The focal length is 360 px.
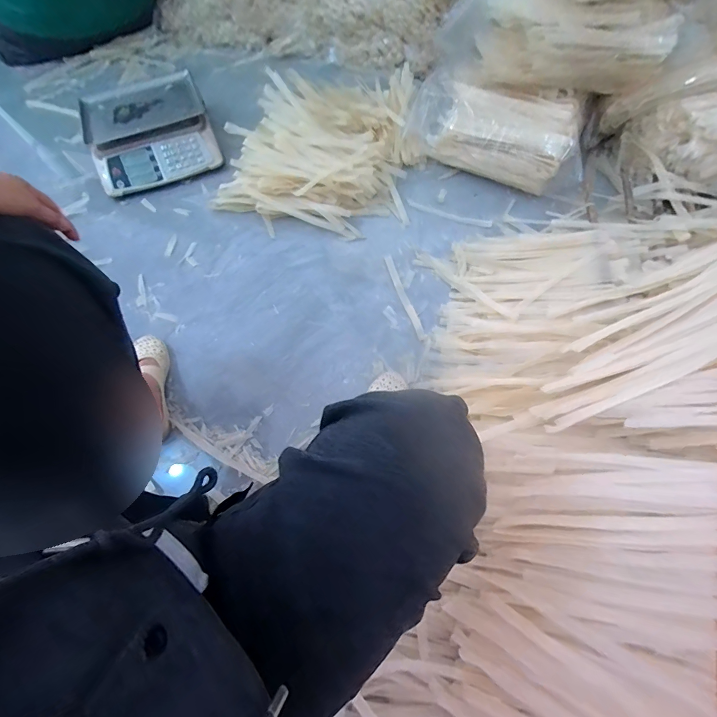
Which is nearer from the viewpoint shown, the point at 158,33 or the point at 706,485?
the point at 706,485

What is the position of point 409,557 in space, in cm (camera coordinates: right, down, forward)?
(3.5, 13.8, 25.1)

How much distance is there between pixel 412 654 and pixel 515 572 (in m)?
0.207

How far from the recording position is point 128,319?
2.925ft

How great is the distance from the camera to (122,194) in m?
1.052

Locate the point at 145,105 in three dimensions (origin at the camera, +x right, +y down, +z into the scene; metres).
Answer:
(-0.633, -0.754, 1.081)

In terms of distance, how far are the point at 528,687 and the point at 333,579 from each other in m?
0.418

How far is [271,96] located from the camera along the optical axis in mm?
1072

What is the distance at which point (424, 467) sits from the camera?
247 millimetres

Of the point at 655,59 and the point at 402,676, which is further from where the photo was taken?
the point at 655,59

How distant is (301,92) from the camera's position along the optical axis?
3.809ft

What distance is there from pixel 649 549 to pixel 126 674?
0.555 meters

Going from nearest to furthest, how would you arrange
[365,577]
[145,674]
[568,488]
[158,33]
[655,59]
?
[145,674]
[365,577]
[568,488]
[655,59]
[158,33]

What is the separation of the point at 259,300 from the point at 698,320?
859 mm

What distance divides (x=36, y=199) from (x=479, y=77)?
102.3 centimetres

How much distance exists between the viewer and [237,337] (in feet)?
2.822

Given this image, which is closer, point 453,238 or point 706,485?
point 706,485

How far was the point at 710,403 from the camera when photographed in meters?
0.507

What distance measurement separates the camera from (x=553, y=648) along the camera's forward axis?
47.1 cm

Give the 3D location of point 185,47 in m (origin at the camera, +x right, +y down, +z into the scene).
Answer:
(-0.651, -1.173, 1.369)

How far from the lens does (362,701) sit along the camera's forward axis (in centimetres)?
56.5

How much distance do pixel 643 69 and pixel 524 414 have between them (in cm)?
83.2

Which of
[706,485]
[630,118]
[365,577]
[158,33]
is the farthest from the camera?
[158,33]
